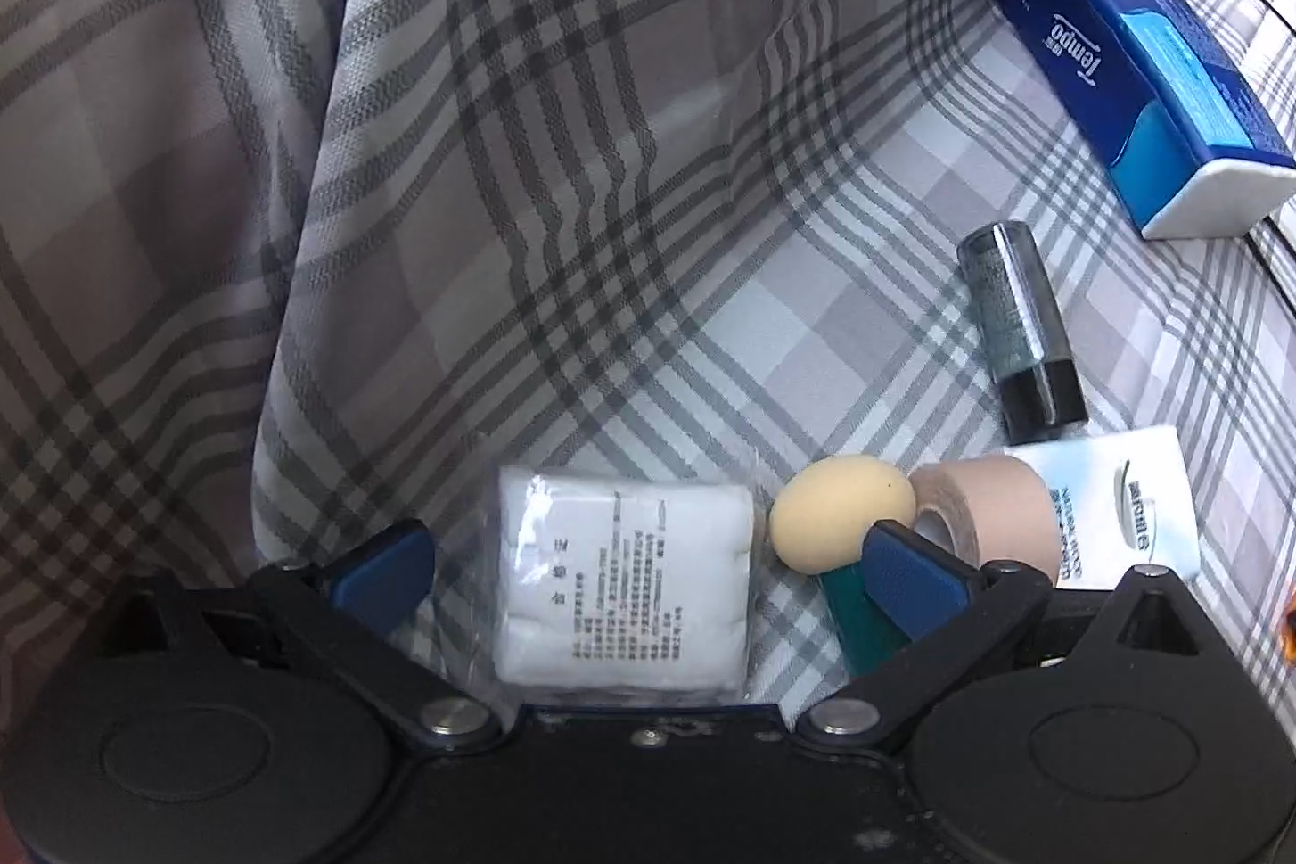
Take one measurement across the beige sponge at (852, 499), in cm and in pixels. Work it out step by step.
Real span ≈ 3.6 cm
Edge pixels: (775, 553), (897, 468)
Span in pixels = sqrt((897 - 775)^2 + (553 - 468)^2) = 149 px
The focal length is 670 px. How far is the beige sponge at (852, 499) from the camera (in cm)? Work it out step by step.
Depth = focal length * real span / span in pixels = 670 * 3.6 / 149 = 16.2 cm
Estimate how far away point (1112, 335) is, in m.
0.203
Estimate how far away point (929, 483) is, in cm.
15.0
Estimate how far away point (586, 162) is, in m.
0.141
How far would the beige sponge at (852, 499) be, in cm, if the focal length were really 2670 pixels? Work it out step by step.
Depth = focal length * real span / span in pixels = 2670 * 3.6 / 149 = 64.5 cm
